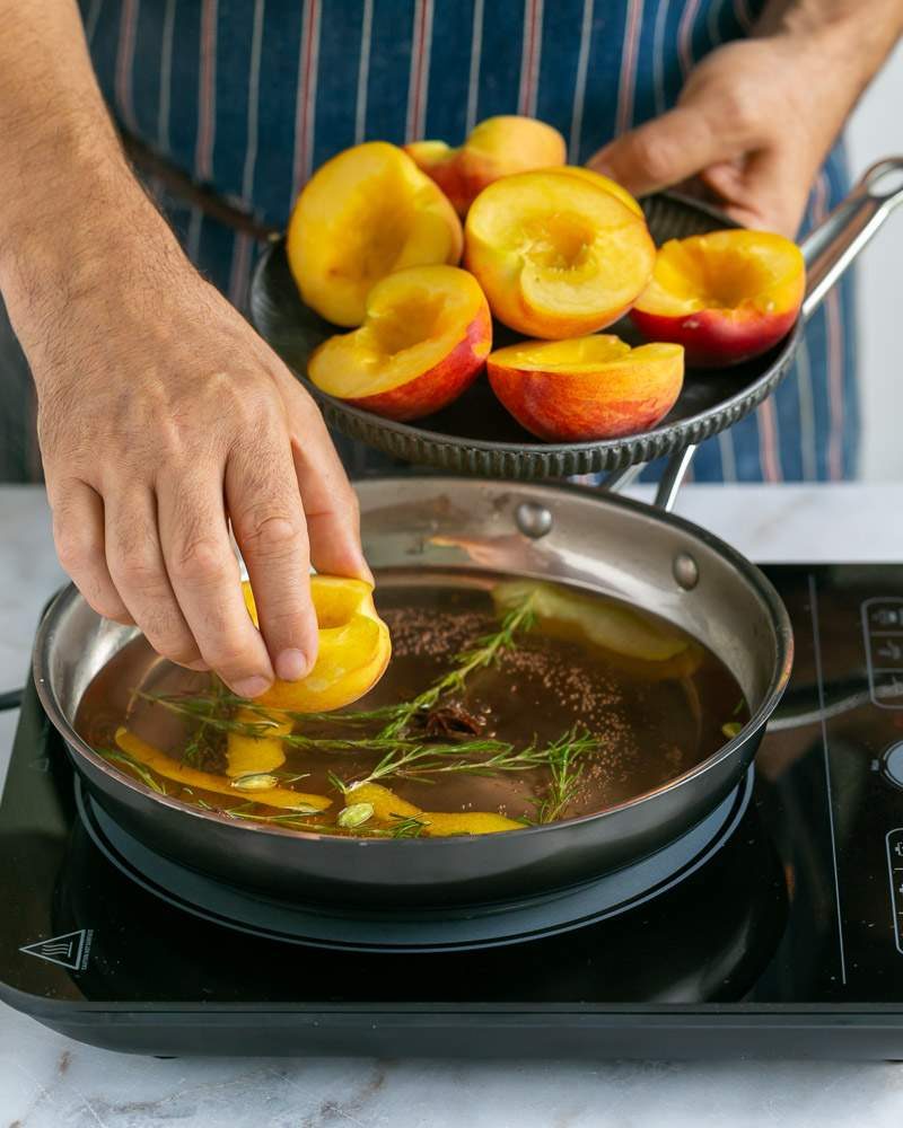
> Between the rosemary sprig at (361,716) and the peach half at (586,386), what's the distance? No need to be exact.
15cm
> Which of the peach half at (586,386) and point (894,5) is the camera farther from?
point (894,5)
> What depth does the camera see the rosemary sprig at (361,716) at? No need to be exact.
82cm
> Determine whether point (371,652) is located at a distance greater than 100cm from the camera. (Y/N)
N
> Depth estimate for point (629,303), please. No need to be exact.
87cm
